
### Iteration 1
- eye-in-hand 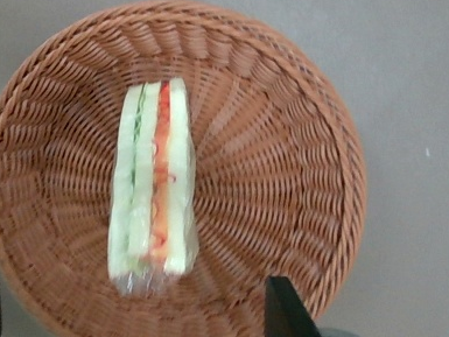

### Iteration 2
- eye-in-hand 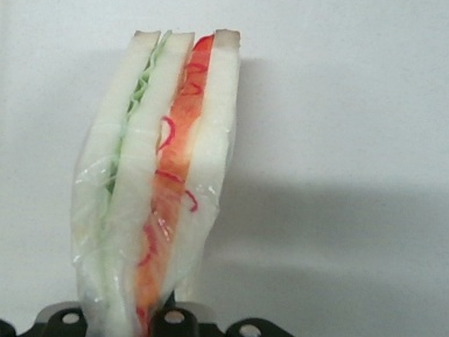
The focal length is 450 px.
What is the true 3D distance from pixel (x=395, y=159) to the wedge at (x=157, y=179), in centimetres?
14.4
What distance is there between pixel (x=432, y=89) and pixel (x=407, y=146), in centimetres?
3.1
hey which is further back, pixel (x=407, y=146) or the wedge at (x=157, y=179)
pixel (x=407, y=146)
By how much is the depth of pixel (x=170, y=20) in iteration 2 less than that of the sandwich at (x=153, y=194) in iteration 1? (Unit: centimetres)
5.9
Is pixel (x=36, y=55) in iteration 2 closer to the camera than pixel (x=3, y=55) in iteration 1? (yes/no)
yes
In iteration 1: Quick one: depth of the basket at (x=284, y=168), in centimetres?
37.5
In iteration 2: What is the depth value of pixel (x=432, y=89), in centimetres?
23.8
